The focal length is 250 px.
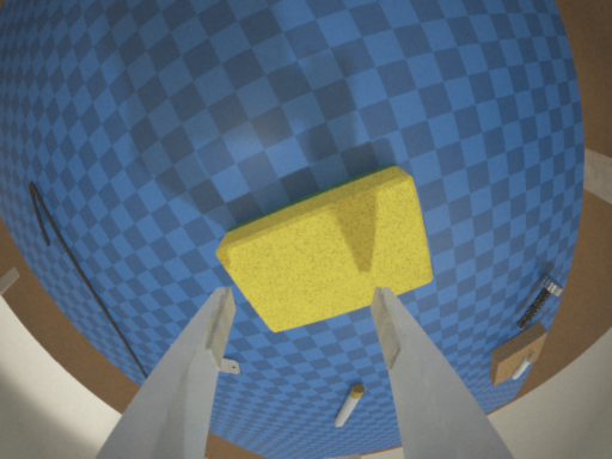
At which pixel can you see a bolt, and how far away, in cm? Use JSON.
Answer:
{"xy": [540, 299], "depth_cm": 16.3}

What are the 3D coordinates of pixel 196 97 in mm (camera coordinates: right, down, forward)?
(-58, -70, 114)

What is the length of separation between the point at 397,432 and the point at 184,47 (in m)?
0.56

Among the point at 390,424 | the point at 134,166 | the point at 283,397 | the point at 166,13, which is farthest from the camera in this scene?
the point at 390,424

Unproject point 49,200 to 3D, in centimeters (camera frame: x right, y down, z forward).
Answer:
(-22.3, -2.5, 13.9)

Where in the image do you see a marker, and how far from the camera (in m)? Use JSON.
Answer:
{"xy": [349, 404], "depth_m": 0.236}

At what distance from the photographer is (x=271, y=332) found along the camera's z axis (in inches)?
7.56

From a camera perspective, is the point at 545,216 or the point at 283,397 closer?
the point at 545,216

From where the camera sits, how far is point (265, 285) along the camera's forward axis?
134mm

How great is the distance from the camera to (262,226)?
0.13 m

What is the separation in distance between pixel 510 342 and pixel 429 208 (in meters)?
0.23

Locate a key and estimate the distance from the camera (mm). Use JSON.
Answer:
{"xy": [230, 365], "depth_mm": 213}

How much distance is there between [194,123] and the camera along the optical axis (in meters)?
0.12

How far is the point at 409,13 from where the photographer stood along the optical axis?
91 millimetres

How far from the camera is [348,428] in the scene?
306mm

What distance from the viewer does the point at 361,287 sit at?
134mm

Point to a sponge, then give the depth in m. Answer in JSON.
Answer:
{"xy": [330, 250], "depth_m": 0.123}

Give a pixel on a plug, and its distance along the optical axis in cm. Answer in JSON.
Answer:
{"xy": [521, 366], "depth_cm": 20.4}

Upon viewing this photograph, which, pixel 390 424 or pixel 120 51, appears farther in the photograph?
pixel 390 424

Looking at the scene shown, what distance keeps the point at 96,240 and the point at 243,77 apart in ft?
0.55

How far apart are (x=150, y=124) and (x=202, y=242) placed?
0.265ft

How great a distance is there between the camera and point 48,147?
11.9 centimetres
